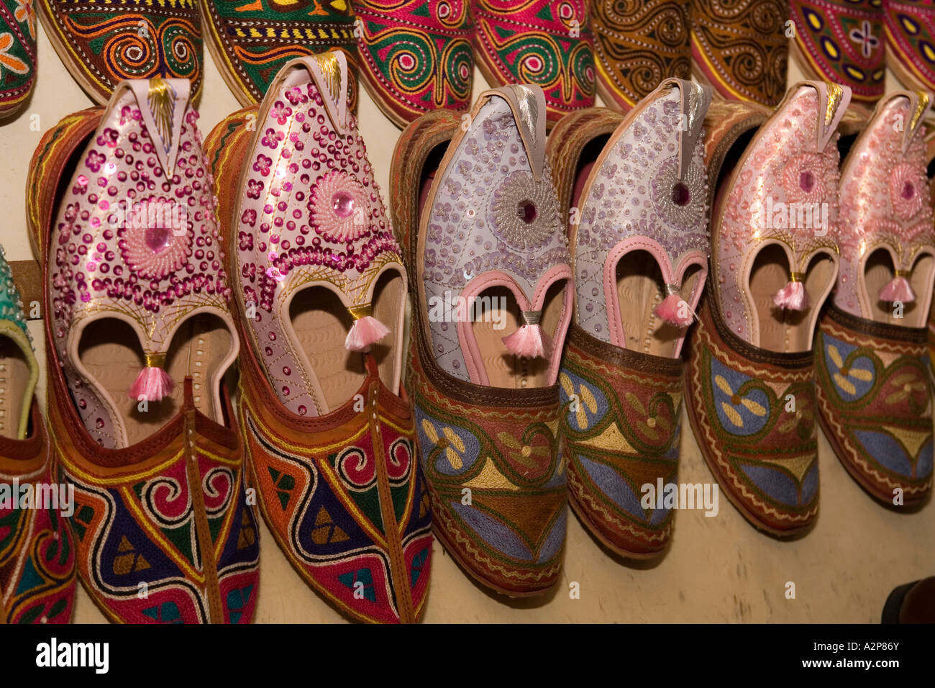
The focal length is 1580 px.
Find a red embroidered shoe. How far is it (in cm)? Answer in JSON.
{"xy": [323, 346], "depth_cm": 80.3}
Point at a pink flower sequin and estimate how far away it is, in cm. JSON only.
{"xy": [339, 208], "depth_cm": 76.0}
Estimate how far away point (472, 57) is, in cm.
89.3
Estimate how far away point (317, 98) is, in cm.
75.0
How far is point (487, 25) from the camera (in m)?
0.905
